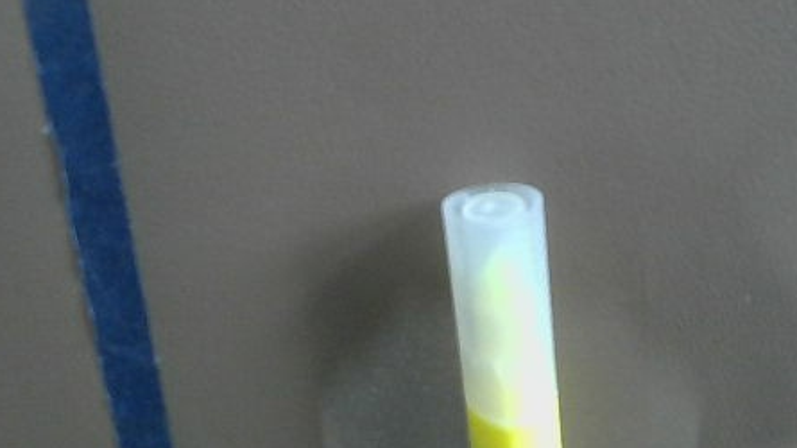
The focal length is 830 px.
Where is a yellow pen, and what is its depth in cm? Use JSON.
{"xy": [495, 223], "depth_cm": 12.9}
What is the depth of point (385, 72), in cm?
13.0
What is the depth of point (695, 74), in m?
0.131
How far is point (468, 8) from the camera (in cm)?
12.7
